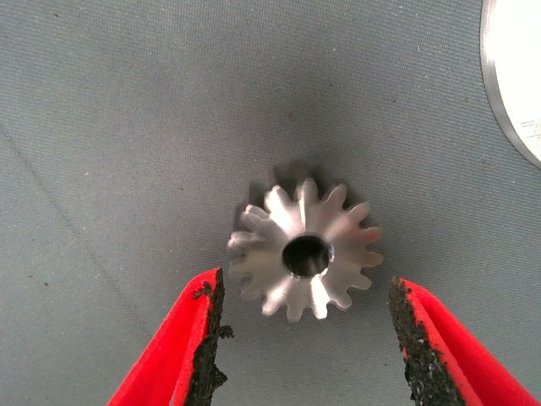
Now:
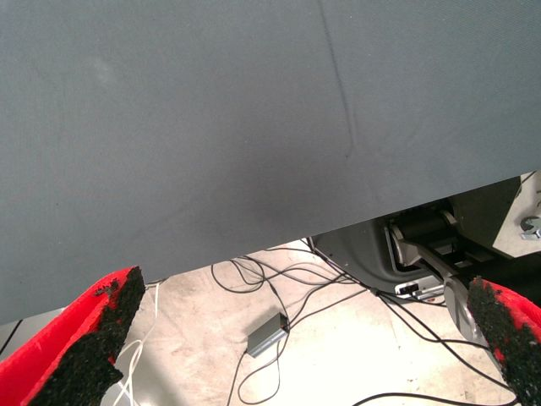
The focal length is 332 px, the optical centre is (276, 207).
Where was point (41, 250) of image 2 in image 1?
out of view
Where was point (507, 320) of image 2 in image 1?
on the gripper
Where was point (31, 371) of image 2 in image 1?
on the gripper
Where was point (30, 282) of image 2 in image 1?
out of view
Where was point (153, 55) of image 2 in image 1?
out of view
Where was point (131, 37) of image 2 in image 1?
out of view
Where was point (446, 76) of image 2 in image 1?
out of view
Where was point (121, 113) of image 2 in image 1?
out of view
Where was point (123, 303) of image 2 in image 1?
on the gripper
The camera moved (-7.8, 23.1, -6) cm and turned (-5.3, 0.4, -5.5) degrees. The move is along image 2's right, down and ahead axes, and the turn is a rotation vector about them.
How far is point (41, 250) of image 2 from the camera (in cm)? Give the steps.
In image 1: out of view, so can't triangulate
Depth by eye ~ 31.8 cm
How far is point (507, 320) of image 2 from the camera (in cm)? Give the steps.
In image 1: it moves with the camera, so can't triangulate
Depth by eye ~ 8.1 cm
